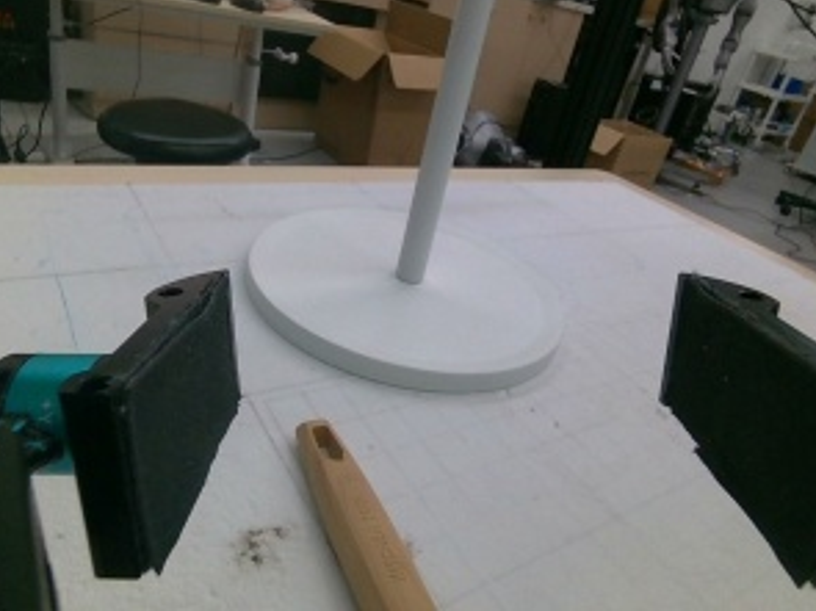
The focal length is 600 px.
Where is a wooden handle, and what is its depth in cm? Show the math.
Location: (374, 559)
Edges: (329, 535), (384, 508)
Apparent span = sqrt((384 - 329)^2 + (535 - 508)^2) = 61 px
True span: about 2.2 cm
Distance from the camera = focal length * true span / apparent span = 600 * 2.2 / 61 = 21.6 cm
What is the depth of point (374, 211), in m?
0.49
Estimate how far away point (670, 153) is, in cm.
365.5
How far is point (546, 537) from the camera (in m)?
0.25
